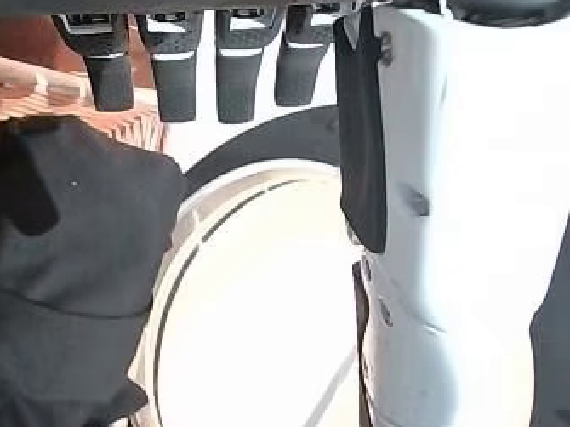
1. From this vantage point, how far off is the point at (14,249)? Measure in centimetres.
24.6
2. What distance is the point at (182,295) from the camera at? Measure in centimetres.
42.4
3. Next: the point at (45,387) or the point at (548,303), which is closer to the camera?
point at (45,387)
4. What's the length of the vector from the point at (94,189) to the point at (182,295)? Measure in centimetres.
18.7
5. Give me the range from the camera to the point at (94,189). Measure in centimetres.
25.2
6. In this picture, how far from the camera is the point at (72,300)? Measure in centimetres.
25.4
7. How far apart, point to point, are the point at (14,249) and the point at (50,51)? Measure in centimetres.
11.3
8. From this vantage point, how far off is the point at (50,51)? Measure in centimetres.
28.4
